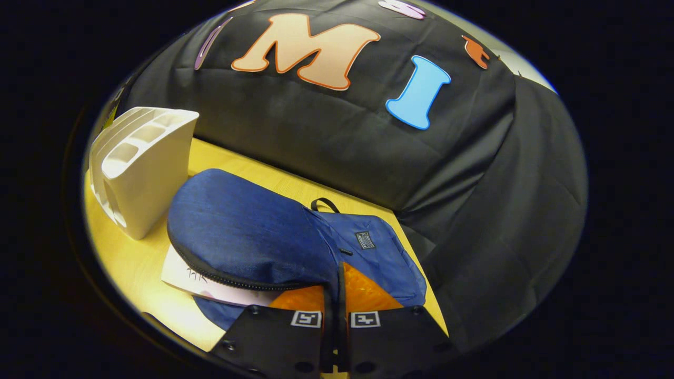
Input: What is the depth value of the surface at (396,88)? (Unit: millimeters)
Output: 387 mm
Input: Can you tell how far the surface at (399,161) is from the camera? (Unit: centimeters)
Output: 52.9 cm
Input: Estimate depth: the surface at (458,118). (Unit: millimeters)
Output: 435 mm
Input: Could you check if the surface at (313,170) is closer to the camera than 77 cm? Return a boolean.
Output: true
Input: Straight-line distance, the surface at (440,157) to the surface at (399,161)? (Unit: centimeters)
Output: 17.1 cm
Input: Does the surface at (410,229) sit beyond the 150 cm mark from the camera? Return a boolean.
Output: false
